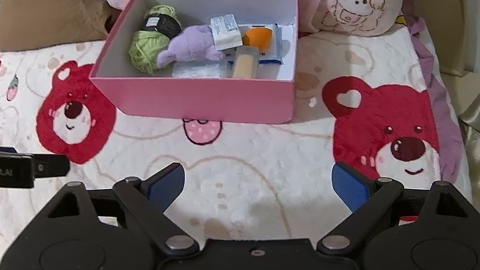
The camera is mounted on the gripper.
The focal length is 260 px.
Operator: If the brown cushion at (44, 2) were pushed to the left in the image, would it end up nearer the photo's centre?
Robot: No.
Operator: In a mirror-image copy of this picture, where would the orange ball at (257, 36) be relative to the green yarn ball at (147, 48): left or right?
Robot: Left.
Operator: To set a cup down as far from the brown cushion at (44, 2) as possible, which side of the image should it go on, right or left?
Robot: Right.
